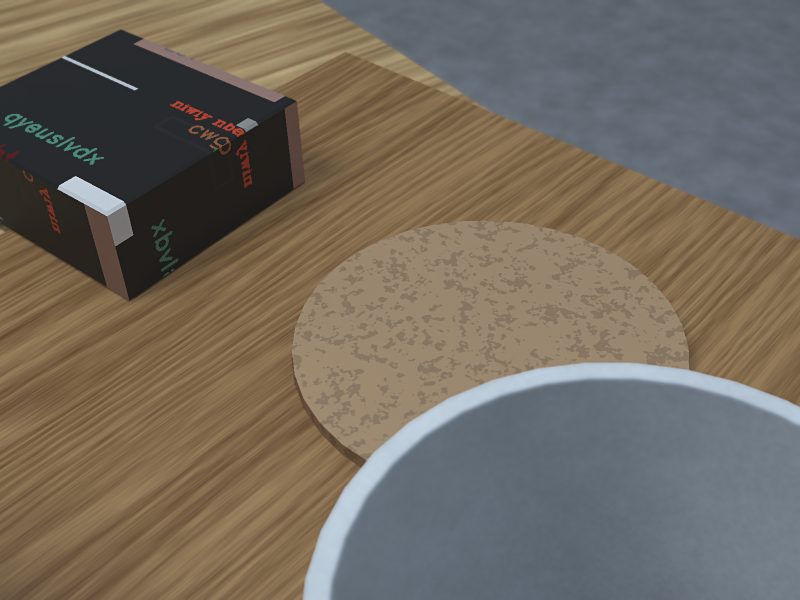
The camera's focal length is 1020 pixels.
Input: The surface at <155, 421> and the box near <139, 158>: distance? Measure in inches. Answer in JSON.
Output: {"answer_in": 3.1}
Input: distance from camera to the box near <139, 158>? Measure in inches. Answer in JSON.
Output: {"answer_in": 11.2}
Input: Depth-wise, the surface at <740, 154> or the surface at <117, 394>: which comes first? Answer in JSON.
Output: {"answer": "surface at <117, 394>"}
Input: What's the z-distance of the surface at <155, 421> from the camera? Measure in inches. Answer in JSON.
Output: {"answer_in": 9.9}
